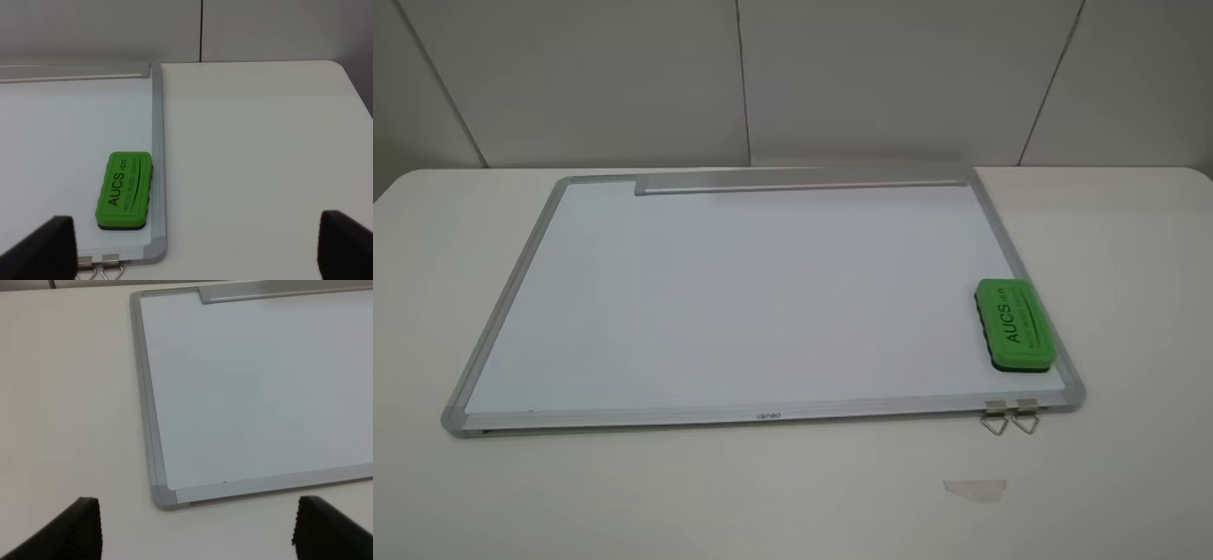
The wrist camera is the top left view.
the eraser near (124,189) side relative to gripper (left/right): Left
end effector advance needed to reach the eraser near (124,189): 28.8 centimeters
